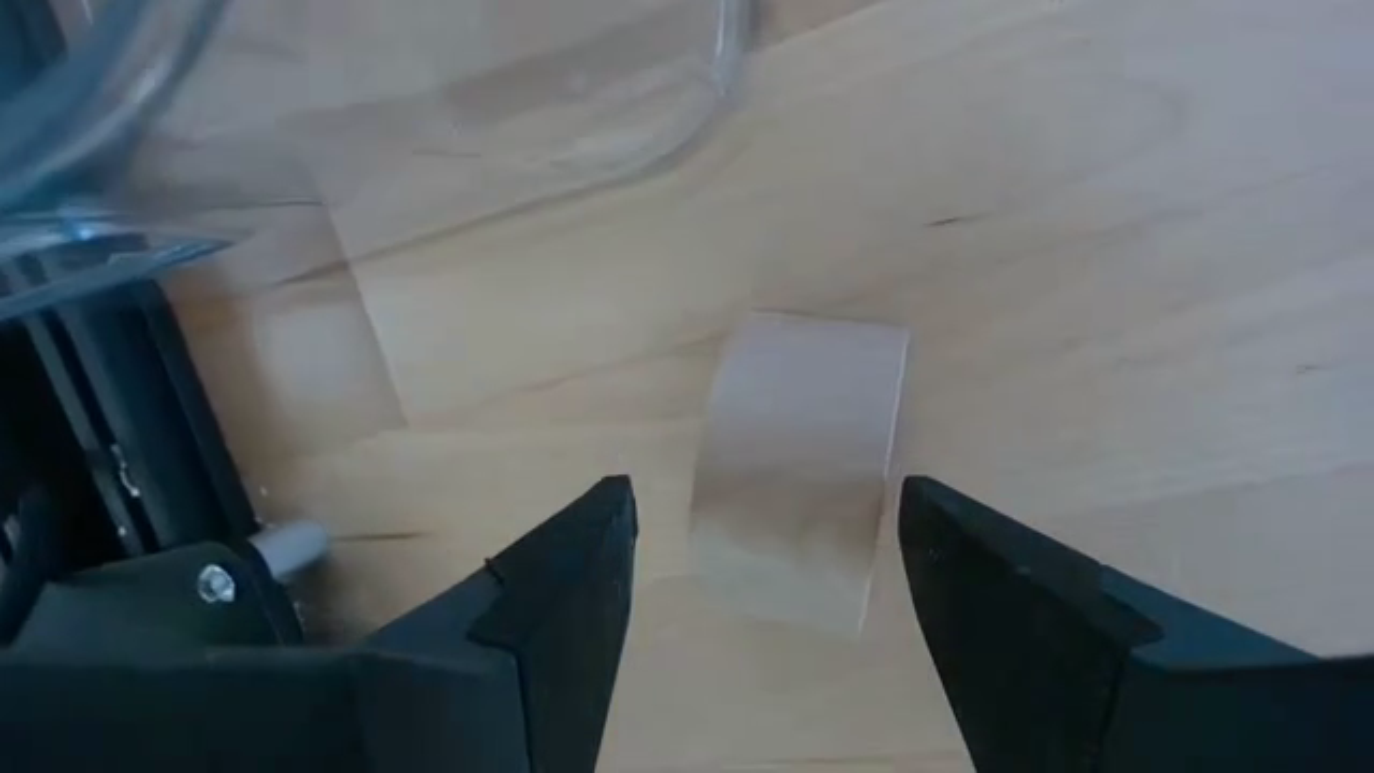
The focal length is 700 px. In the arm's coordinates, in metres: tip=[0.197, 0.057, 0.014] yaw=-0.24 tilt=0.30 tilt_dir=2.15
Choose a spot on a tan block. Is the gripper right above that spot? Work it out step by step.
Tan block: at (795, 473)
Where the gripper would land: (765, 496)
Gap right in the image ≈ 0.005 m
Gap up in the image ≈ 0.003 m
Image right, in the arm's axes = (cos(yaw), sin(yaw)) = (cos(-0.24), sin(-0.24)) = (0.971, -0.238)
Image up, in the arm's axes = (-sin(yaw), cos(yaw)) = (0.238, 0.971)
Move = gap right × image right + gap up × image up = 0.005 × (0.971, -0.238) + 0.003 × (0.238, 0.971) = (0.006, 0.002) m
Target = tip + move = (0.197, 0.057) + (0.006, 0.002) = (0.203, 0.059) m
Distance to move = √(0.006² + 0.002²) = 0.006 m
Lined up (within 0.02 m)? 0.006 < 0.02, so yes
